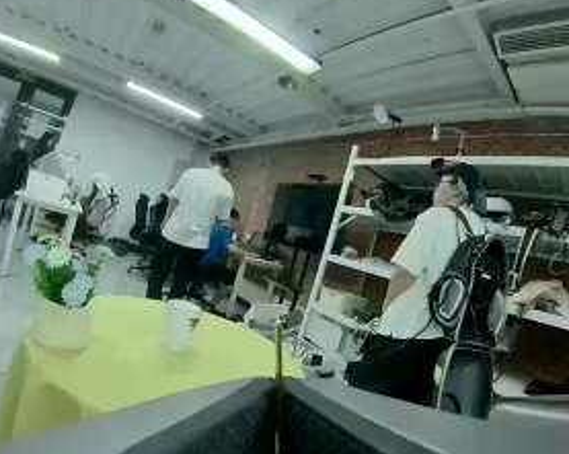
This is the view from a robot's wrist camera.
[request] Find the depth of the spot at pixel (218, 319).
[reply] Roughly 0.99 metres.
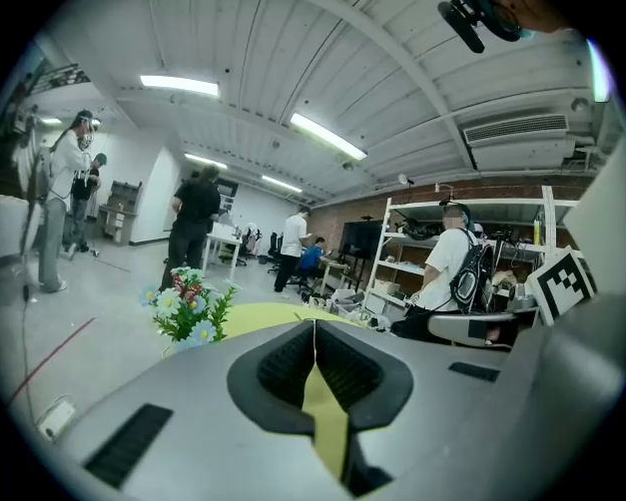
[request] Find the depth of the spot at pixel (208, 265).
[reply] Roughly 3.21 metres.
